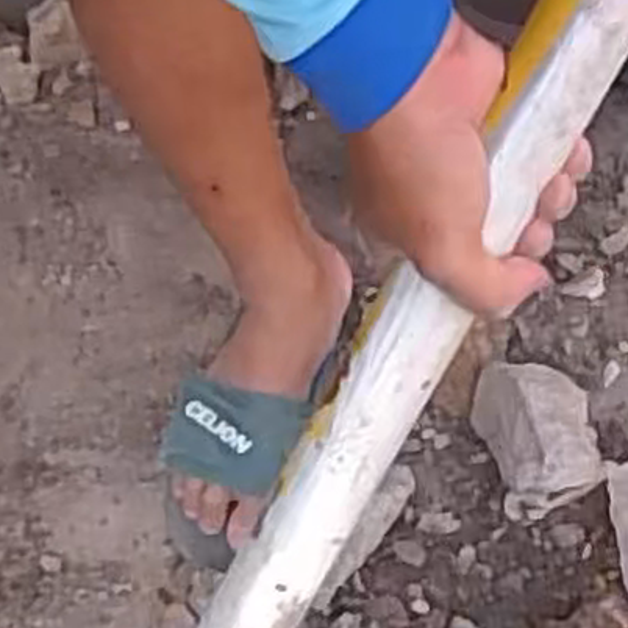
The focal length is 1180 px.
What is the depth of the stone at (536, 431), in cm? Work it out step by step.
Edge pixels: (499, 361), (557, 508)
Actual size ≈ 10.9 cm
Size in pixels = √((557 − 499)² + (508 − 361)²) = 158 px
Distance = focal length × actual size ÷ size in pixels = 1180 × 10.9 ÷ 158 = 81.4 cm
